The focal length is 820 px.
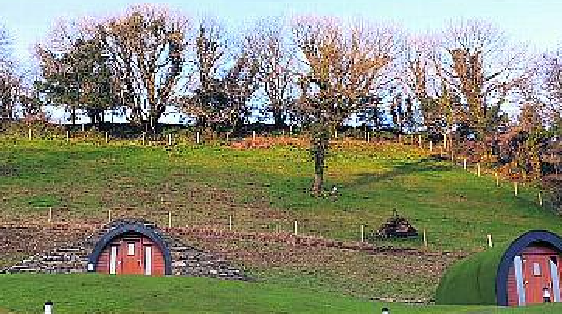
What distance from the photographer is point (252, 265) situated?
152ft

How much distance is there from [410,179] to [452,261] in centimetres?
2679

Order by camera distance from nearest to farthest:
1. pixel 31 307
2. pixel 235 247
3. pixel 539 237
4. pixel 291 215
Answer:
pixel 31 307 → pixel 539 237 → pixel 235 247 → pixel 291 215

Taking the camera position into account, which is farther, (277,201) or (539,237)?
(277,201)

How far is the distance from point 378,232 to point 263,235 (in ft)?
25.7

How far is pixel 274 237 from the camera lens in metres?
52.8

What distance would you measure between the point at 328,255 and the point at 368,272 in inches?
162

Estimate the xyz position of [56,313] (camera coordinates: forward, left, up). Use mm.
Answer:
(27856, 7753, -5414)

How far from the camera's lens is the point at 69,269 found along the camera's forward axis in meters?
41.9

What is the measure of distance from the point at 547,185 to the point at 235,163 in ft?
89.7

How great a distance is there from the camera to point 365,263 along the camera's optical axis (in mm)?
48200

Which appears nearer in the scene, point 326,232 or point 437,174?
point 326,232

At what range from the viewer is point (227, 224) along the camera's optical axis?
55713 mm

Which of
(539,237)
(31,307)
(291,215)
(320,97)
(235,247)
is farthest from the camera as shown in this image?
(320,97)

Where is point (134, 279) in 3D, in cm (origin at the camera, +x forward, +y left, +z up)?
(3505, 633, -527)

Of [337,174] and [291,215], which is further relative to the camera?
[337,174]

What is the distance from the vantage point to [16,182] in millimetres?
64624

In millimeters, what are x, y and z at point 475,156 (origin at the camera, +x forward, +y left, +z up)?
(82539, -18851, 110)

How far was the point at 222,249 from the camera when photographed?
4918 cm

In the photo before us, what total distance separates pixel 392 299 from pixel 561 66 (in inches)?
1214

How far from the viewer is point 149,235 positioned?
133 feet

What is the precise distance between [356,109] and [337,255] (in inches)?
1143

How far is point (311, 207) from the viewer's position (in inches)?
2466
